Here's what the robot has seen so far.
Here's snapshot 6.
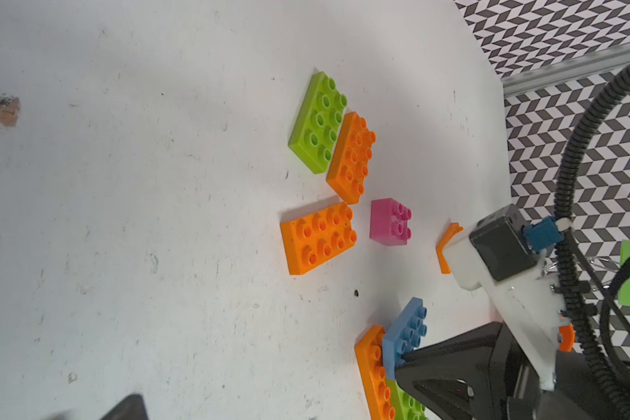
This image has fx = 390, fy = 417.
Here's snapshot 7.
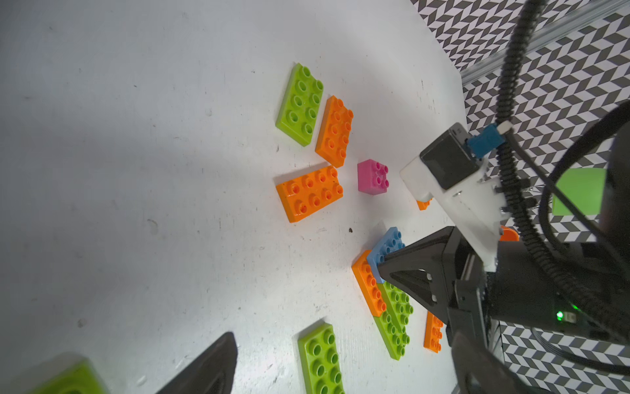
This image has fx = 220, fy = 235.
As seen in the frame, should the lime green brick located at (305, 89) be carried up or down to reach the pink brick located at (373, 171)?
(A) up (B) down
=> (B)
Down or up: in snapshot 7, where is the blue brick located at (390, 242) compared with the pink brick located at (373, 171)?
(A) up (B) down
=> (B)
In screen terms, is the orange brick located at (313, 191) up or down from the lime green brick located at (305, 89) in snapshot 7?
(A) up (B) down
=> (B)
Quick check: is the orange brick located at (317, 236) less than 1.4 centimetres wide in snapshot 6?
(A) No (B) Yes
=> (A)
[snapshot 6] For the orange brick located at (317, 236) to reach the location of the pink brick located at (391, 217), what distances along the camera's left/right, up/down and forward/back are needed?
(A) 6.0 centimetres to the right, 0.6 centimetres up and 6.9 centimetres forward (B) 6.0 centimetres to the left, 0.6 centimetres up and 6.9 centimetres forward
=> (A)
